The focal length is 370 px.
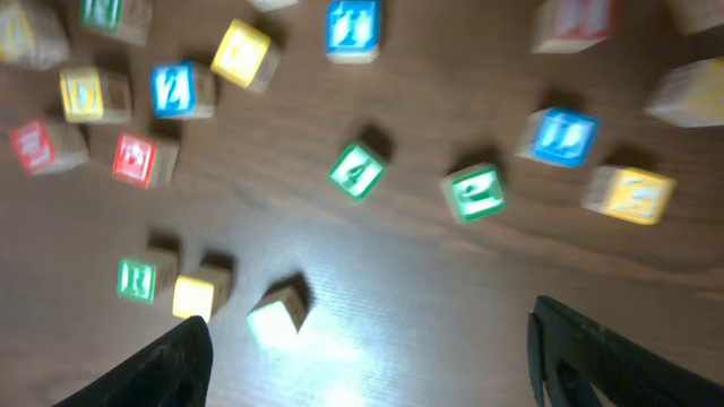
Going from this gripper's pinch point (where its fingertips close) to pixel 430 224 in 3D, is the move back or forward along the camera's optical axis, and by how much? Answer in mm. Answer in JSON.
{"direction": "forward", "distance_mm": 181}

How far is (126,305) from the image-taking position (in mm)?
317

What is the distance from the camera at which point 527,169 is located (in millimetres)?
261

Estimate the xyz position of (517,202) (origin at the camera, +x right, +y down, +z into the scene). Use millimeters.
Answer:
(116, 1, 266)

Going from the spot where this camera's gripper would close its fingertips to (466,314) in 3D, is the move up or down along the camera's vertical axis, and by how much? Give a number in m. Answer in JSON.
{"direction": "down", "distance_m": 0.053}

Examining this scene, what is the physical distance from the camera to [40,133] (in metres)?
0.27

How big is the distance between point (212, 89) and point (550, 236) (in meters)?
0.27

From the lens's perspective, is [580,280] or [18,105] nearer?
[580,280]

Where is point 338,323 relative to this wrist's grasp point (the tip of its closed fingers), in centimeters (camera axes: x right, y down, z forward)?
(-1.6, 6.4, 20.2)

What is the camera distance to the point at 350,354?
0.30 meters

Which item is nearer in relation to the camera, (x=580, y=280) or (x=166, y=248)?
(x=580, y=280)

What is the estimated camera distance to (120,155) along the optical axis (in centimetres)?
26.3

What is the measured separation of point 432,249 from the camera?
27.8 cm

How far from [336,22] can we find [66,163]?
237mm

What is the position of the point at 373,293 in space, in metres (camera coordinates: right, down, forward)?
(0.012, 0.072, 0.289)

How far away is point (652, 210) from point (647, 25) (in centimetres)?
12.2

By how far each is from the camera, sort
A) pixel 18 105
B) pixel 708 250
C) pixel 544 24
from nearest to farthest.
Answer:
pixel 544 24 → pixel 708 250 → pixel 18 105

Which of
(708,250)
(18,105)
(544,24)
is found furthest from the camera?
(18,105)

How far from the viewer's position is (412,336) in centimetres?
29.1

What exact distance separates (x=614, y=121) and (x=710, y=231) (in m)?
0.10

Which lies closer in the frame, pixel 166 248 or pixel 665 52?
pixel 665 52

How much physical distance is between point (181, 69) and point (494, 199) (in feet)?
0.74

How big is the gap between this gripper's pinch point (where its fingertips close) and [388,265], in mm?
191

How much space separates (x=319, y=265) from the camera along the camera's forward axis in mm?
291

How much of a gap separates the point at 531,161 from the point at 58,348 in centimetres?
43.5

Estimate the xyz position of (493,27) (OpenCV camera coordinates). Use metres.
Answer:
(0.093, -0.119, 0.250)

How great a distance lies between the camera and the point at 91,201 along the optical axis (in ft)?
1.00
